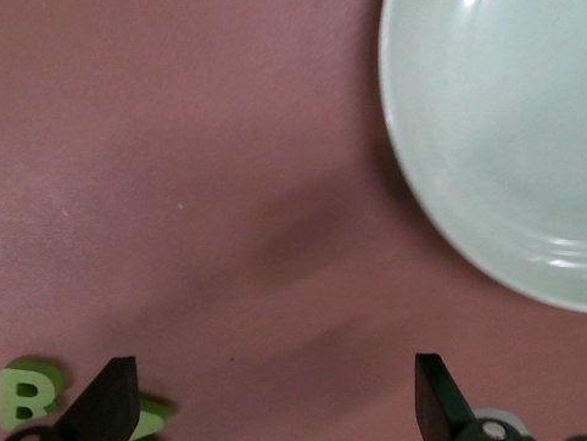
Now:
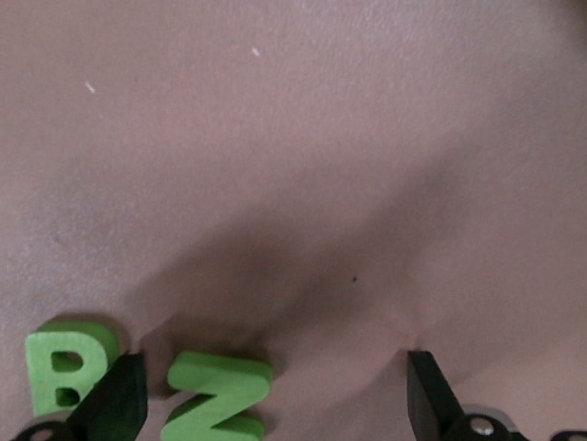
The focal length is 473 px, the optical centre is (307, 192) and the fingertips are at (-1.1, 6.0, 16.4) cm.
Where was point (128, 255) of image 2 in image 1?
[76, 320]
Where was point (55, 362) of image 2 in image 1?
[18, 389]
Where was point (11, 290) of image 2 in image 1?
out of view
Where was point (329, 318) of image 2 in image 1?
[212, 381]
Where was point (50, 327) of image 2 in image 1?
[17, 365]
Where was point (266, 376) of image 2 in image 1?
[163, 414]
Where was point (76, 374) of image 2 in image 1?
[31, 399]
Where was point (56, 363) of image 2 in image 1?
[19, 390]
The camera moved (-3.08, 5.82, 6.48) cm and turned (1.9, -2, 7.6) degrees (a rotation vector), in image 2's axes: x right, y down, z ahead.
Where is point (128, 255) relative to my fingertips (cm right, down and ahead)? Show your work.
Match in image 1: (76, 320)
Lens distortion: small
Corrected for the turn = (76, 320) rotated by (-1.9, 2, -7.6) degrees = (114, 363)
Disparity in y = 363 - 255 = 108 px
Pixels from centre = 363 - 192 = 171 px
Depth = (focal length × move down - pixels from centre × move ahead) / disparity = (473 × 5.82 - 171 × 6.48) / 108 = (2752.86 - 1108.08) / 108 = 1644.78 / 108 = 15.2 cm
Right of the camera = (x - centre x) × depth / focal length = (128 - 307) × 15.2 / 473 = -5.8 cm
Down from the camera = (y - centre y) × depth / focal length = (255 - 192) × 15.2 / 473 = 2.0 cm
Offset = (right, down, depth) - fingertips = (-5.8, 2.0, 15.2) - (-1.1, 6.0, 16.4) = (-4.7, -4.0, -1.2) cm
Would closing now pinch that exact spot? no
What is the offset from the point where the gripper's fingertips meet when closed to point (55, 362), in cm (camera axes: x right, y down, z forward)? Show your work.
Match in image 1: (18, 389)
Lens distortion: small
Corrected for the turn = (18, 389) rotated by (-1.9, 2, -7.6) degrees = (65, 439)
Disparity in y = 439 - 362 = 77 px
Pixels from centre = 439 - 192 = 247 px
Depth = (focal length × move down - pixels from centre × move ahead) / disparity = (473 × 5.82 - 247 × 6.48) / 77 = (2752.86 - 1600.56) / 77 = 1152.3 / 77 = 15.0 cm
Right of the camera = (x - centre x) × depth / focal length = (55 - 307) × 15.0 / 473 = -8.0 cm
Down from the camera = (y - centre y) × depth / focal length = (362 - 192) × 15.0 / 473 = 5.4 cm
Offset = (right, down, depth) - fingertips = (-8.0, 5.4, 15.0) - (-1.1, 6.0, 16.4) = (-6.9, -0.6, -1.4) cm
Would closing now pinch that exact spot? no
